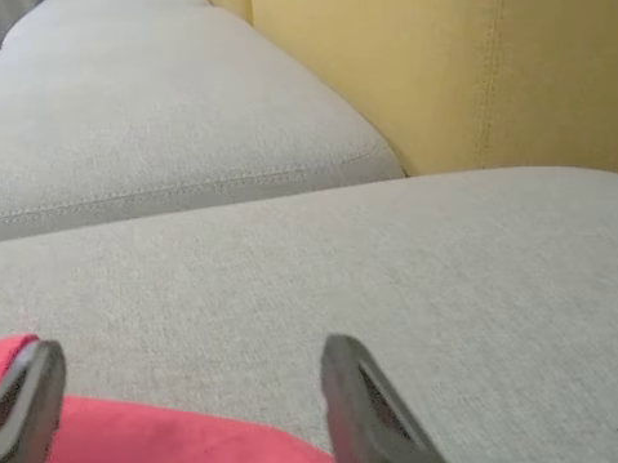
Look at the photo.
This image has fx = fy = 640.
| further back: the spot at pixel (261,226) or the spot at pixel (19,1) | the spot at pixel (19,1) |
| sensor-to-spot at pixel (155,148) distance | 60 cm |
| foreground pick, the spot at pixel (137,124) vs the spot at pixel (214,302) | the spot at pixel (214,302) |
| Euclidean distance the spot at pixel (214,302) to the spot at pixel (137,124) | 39 cm |
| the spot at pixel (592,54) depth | 57 cm |
